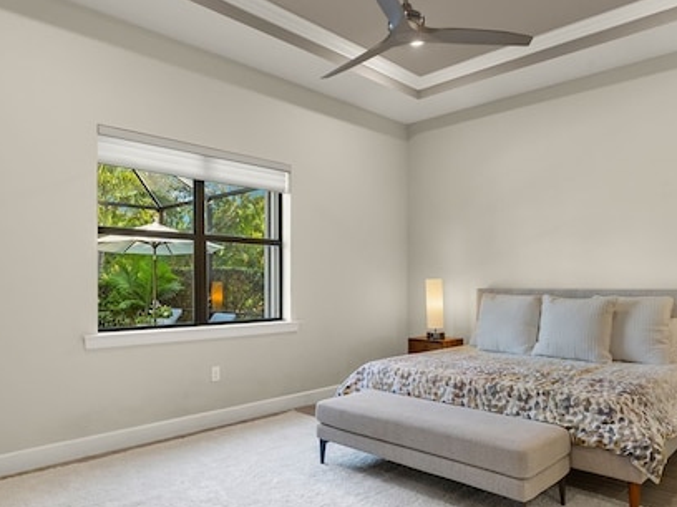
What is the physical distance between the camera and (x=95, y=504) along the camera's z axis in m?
2.65

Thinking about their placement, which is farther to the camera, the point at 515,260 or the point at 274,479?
the point at 515,260

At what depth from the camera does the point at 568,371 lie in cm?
327

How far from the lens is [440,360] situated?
3704 millimetres

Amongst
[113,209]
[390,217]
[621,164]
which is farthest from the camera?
[390,217]

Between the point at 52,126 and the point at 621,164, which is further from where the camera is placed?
the point at 621,164

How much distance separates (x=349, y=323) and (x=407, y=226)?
1.44 metres

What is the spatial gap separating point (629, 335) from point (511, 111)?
2.44 m

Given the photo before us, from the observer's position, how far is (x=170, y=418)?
381 centimetres

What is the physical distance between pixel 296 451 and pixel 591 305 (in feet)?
8.02

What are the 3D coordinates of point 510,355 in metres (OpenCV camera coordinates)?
(1.36, 0.81, 4.09)

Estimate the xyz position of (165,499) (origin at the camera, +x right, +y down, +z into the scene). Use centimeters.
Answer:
(-93, 132, 271)

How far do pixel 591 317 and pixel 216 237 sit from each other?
118 inches

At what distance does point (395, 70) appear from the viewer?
195 inches

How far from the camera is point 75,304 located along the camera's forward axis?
3393 millimetres

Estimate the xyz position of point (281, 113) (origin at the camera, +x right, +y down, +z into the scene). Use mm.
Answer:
(-512, -1237, 4726)

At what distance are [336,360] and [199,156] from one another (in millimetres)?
2293

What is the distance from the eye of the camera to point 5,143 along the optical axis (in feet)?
10.4

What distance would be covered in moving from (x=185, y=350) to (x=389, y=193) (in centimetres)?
288

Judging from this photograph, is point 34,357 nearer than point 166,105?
Yes

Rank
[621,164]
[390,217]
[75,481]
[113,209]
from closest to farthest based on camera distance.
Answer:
[75,481] → [113,209] → [621,164] → [390,217]

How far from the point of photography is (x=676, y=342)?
3.83 m

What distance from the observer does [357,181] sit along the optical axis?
540cm
